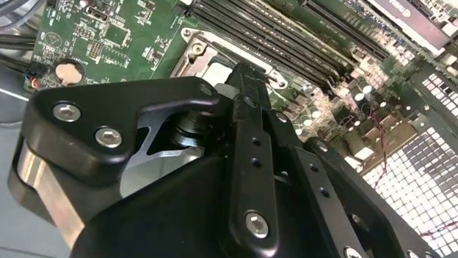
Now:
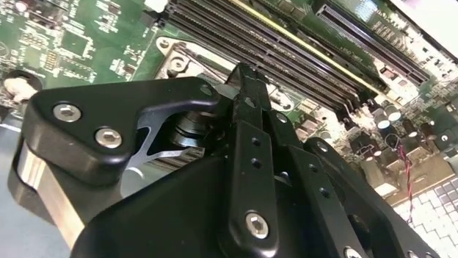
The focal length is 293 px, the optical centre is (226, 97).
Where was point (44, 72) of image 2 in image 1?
[88, 60]
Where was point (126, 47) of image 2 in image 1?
[157, 37]
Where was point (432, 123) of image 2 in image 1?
[398, 97]
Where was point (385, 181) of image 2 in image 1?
[365, 146]
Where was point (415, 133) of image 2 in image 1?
[385, 103]
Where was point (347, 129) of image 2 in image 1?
[330, 99]
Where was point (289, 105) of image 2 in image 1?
[284, 83]
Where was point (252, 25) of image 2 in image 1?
[254, 16]
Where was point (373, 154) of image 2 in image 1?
[354, 124]
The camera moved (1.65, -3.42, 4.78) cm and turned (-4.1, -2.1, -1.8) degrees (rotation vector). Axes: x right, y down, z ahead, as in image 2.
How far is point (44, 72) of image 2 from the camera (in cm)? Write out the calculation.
In image 1: (88, 60)
Lens distortion: small
Without the rotation = (88, 60) rotated by (4.1, 2.1, 1.8) degrees = (101, 35)
Shift in x = 101 - 44 = 57 px
Pixels from centre = 101 - 226 = -125 px
Depth = (focal length · move right - pixels from centre · move ahead) / shift = (293 · 1.65 - (-125) · 4.78) / 57 = (483.45 - (-597.5)) / 57 = 1080.95 / 57 = 19.0 cm
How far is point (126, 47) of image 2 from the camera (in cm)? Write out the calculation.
In image 1: (157, 37)
Lens distortion: small
Without the rotation = (157, 37) rotated by (4.1, 2.1, 1.8) degrees = (169, 13)
Shift in x = 169 - 126 = 43 px
Pixels from centre = 169 - 226 = -57 px
Depth = (focal length · move right - pixels from centre · move ahead) / shift = (293 · 1.65 - (-57) · 4.78) / 43 = (483.45 - (-272.46)) / 43 = 755.91 / 43 = 17.6 cm
